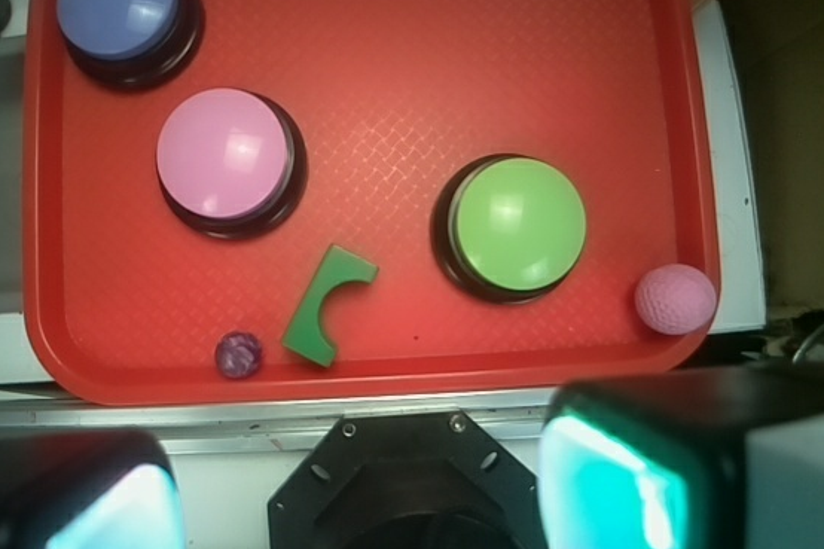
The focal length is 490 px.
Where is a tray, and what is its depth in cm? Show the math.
Position in the image: (424, 45)
Edge pixels: (24, 161), (708, 161)
Size in the image = 708 - 24 = 684 px
Actual size: about 41.8 cm
Depth = focal length * actual size / size in the image = 490 * 41.8 / 684 = 29.9 cm
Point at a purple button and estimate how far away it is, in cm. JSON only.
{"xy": [116, 8], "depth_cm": 26.2}
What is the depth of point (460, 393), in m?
0.288
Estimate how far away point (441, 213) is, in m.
0.279
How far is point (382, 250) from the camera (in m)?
0.295
